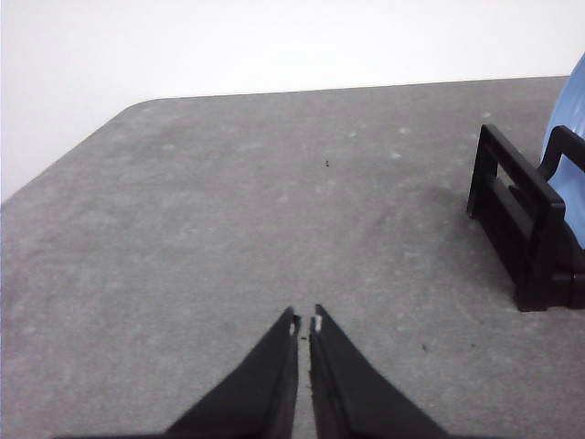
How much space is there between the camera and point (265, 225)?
0.373 metres

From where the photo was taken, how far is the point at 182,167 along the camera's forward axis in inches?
19.34

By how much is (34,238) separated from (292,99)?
1.405 feet

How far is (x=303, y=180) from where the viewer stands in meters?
0.440

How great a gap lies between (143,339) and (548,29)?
696 mm

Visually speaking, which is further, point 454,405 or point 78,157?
point 78,157

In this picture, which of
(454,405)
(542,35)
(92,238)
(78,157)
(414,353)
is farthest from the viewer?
(542,35)

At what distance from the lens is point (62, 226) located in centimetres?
40.3

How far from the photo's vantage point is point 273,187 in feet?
1.416

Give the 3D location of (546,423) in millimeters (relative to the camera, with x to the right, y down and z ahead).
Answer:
(119, 101, 205)

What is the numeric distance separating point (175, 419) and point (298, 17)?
1.972 ft

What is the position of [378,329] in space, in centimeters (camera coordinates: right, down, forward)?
(4.7, 7.0, 26.4)

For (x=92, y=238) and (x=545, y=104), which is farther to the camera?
(x=545, y=104)

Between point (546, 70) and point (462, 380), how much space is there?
615mm

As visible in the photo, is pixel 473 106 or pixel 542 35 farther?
pixel 542 35

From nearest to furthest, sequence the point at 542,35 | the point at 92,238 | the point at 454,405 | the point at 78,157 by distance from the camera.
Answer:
the point at 454,405 → the point at 92,238 → the point at 78,157 → the point at 542,35

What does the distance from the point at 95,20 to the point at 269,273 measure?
59.5cm

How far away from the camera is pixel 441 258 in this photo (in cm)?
31.7

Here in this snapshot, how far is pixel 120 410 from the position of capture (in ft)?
0.760

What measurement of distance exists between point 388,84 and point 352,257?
455 millimetres

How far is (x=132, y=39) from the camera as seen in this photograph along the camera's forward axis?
0.687 m

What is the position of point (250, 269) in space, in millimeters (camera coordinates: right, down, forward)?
(-42, 40, 324)

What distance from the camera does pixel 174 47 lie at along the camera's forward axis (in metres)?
0.688
